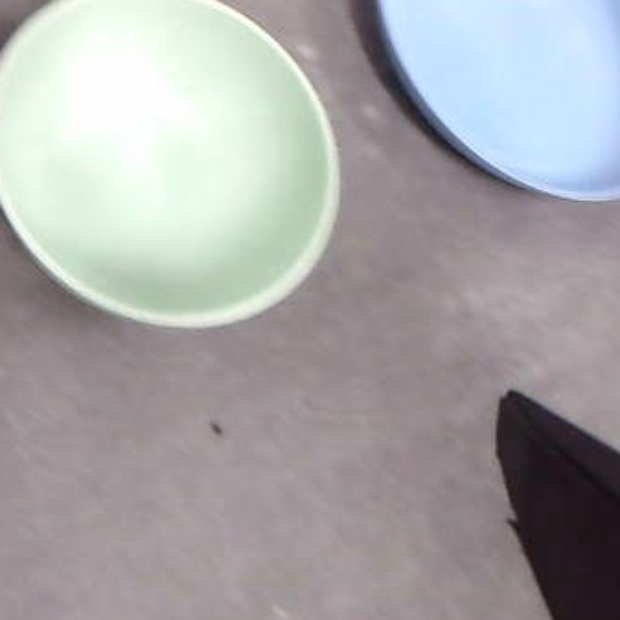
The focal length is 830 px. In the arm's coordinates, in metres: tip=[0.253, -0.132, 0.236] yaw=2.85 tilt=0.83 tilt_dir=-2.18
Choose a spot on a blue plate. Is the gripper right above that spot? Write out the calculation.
Blue plate: at (536, 28)
Spot straight below the gripper: (58, 524)
Gap right in the picture ≈ 0.246 m
Gap up in the picture ≈ 0.268 m
Picture right, in the arm's axes = (cos(yaw), sin(yaw)) = (cos(2.85), sin(2.85)) = (-0.958, 0.287)
Picture up, in the arm's axes = (-sin(yaw), cos(yaw)) = (-0.287, -0.958)
Move = gap right · picture right + gap up · picture up = 0.246 · (-0.958, 0.287) + 0.268 · (-0.287, -0.958) = (-0.313, -0.186) m
Goal = tip + move = (0.253, -0.132) + (-0.313, -0.186) = (-0.060, -0.318) m
Distance to move = √((-0.313)² + (-0.186)²) = 0.364 m
Lined up (within 0.02 m)? 0.364 ≥ 0.02, so no
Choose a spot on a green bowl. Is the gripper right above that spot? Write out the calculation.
Green bowl: at (160, 155)
Spot straight below the gripper: (58, 524)
Gap right in the picture ≈ 0.030 m
Gap up in the picture ≈ 0.150 m
Picture right, in the arm's axes = (cos(yaw), sin(yaw)) = (cos(2.85), sin(2.85)) = (-0.958, 0.287)
Picture up, in the arm's axes = (-sin(yaw), cos(yaw)) = (-0.287, -0.958)
Move = gap right · picture right + gap up · picture up = 0.030 · (-0.958, 0.287) + 0.150 · (-0.287, -0.958) = (-0.072, -0.135) m
Goal = tip + move = (0.253, -0.132) + (-0.072, -0.135) = (0.181, -0.267) m
Distance to move = √((-0.072)² + (-0.135)²) = 0.153 m
Lined up (within 0.02 m)? 0.153 ≥ 0.02, so no
